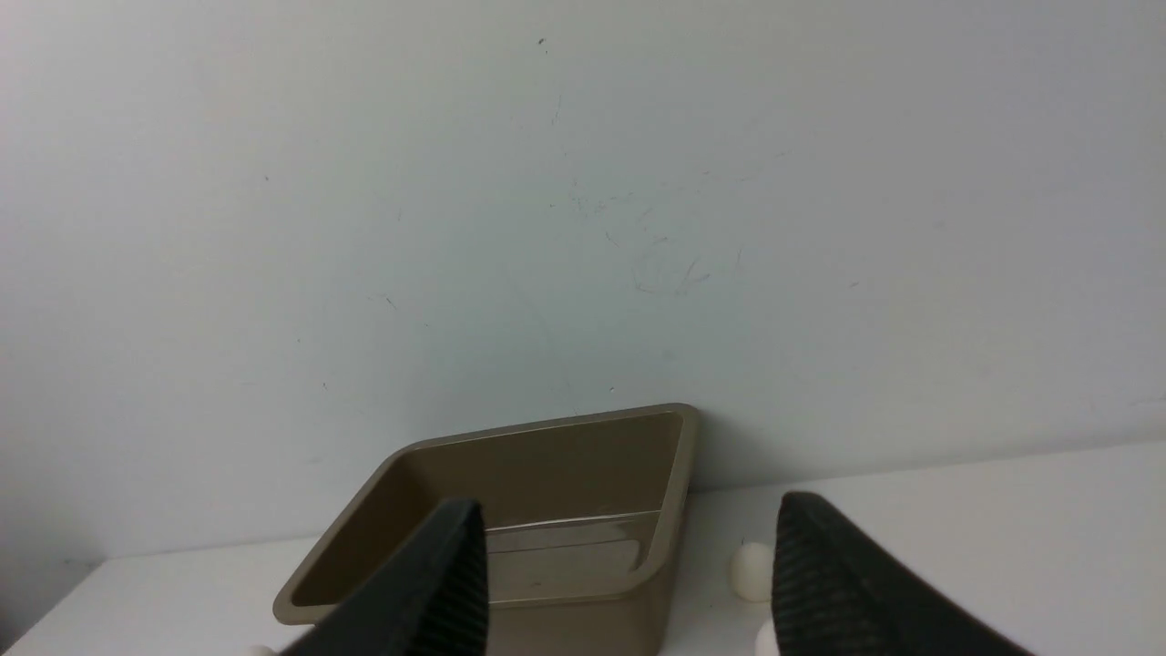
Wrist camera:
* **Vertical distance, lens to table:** 16.7 in
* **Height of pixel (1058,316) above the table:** 4.4 in
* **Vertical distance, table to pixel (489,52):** 15.8 in
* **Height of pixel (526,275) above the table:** 9.0 in
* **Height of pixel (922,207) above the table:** 8.4 in
